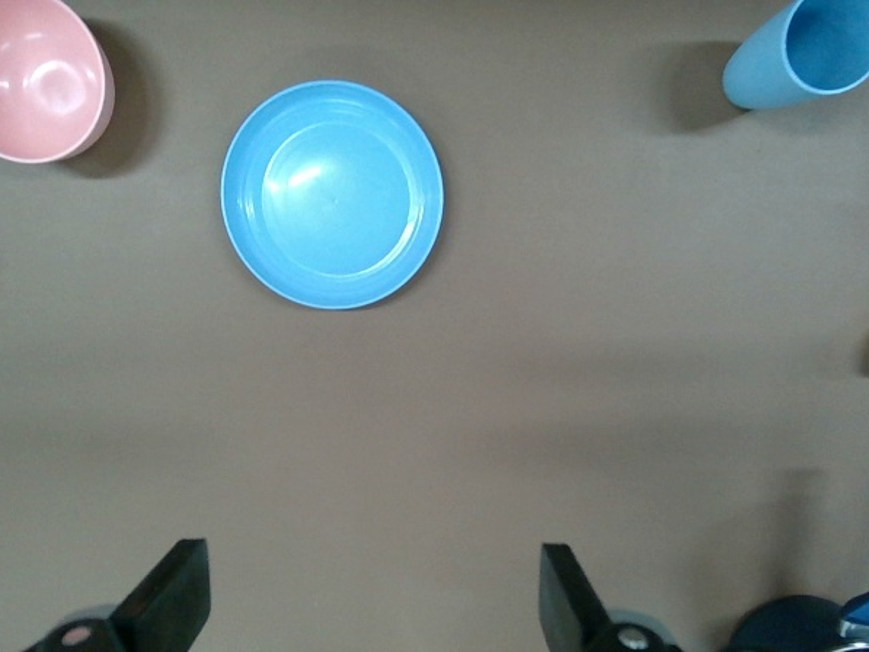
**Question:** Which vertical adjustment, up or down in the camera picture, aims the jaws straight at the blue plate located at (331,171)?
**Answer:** Up

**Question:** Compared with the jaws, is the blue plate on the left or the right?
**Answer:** Left

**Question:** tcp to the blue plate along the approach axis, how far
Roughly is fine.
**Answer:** About 15 inches

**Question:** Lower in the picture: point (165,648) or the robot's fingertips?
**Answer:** Point (165,648)

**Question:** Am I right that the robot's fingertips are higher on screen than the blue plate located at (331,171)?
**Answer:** No

